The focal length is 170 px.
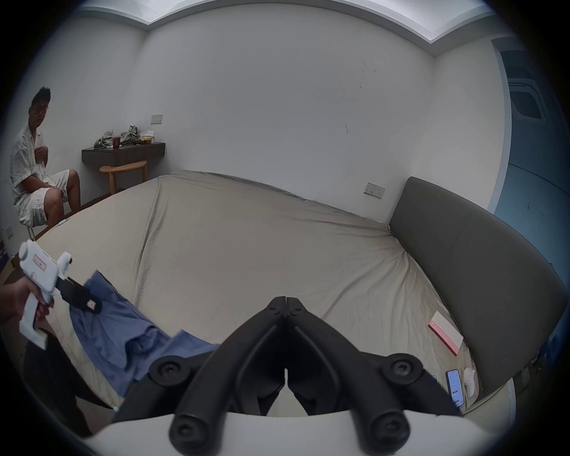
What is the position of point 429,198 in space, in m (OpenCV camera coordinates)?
(0.987, -0.203, 0.866)

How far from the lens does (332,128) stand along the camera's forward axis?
111.7cm

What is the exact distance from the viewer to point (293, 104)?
106.5 cm

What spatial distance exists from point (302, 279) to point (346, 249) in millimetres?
357

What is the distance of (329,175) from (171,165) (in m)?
1.517

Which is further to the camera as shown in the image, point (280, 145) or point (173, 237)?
point (280, 145)

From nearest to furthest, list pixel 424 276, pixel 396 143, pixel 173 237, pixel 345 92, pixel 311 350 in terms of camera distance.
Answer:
pixel 311 350
pixel 173 237
pixel 424 276
pixel 345 92
pixel 396 143

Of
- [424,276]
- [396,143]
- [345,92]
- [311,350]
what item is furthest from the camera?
[396,143]

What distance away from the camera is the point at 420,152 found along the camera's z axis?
104.5cm

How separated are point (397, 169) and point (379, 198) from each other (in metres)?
0.305

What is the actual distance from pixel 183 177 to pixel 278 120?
86.7cm

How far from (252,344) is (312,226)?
2.941 feet

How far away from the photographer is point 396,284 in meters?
0.636

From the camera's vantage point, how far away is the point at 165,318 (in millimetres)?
300

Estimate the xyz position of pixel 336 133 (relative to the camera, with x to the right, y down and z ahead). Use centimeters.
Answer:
(39.5, -73.0, 113.1)

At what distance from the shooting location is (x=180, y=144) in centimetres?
127.5

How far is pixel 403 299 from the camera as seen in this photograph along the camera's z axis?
1.807 feet

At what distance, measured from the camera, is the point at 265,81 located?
39.03 inches

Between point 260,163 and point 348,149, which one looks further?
point 260,163

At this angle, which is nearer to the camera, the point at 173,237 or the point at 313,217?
the point at 173,237

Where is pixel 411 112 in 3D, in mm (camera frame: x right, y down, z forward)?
(1060, -973, 925)

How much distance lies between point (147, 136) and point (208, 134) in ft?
2.104

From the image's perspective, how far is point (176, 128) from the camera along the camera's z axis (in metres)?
1.205
